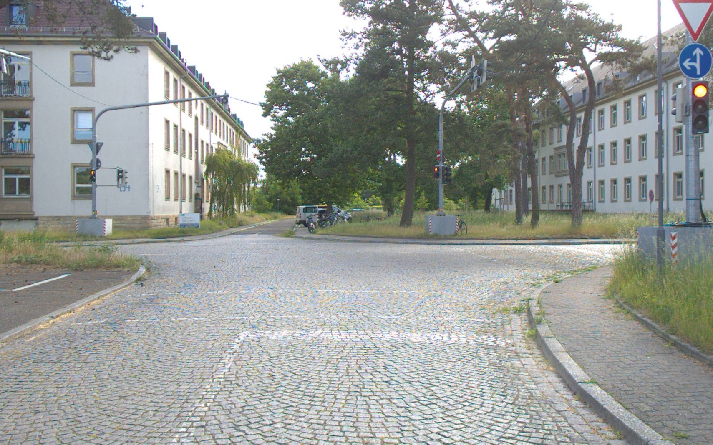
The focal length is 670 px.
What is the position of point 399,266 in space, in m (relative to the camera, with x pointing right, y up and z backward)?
(1.14, -1.10, -17.85)

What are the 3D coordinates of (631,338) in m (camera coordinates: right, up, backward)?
(3.11, -1.26, -7.62)

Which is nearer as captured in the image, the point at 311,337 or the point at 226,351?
the point at 226,351

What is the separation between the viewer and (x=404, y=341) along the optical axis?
7.81 metres

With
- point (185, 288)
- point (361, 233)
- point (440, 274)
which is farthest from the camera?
point (361, 233)

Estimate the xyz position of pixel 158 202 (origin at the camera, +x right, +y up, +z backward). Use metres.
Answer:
(-13.55, 1.30, -46.23)

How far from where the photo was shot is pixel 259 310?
33.1 ft

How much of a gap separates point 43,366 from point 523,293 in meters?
8.54

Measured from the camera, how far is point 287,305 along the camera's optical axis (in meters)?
10.6

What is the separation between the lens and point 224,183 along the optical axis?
65.3 m

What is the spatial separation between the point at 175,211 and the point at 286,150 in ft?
31.5

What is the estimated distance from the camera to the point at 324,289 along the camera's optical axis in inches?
494

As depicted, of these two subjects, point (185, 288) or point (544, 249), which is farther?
point (544, 249)

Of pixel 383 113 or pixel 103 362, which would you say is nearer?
pixel 103 362

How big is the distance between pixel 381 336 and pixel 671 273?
4.41m

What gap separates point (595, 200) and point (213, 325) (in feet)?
220

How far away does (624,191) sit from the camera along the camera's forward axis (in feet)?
210

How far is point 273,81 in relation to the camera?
5414 cm

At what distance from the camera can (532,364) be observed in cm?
701

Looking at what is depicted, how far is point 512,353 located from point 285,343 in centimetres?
253

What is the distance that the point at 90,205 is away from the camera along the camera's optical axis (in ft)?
143

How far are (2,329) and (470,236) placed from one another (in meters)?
25.7

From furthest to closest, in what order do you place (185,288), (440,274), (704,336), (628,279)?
1. (440,274)
2. (185,288)
3. (628,279)
4. (704,336)
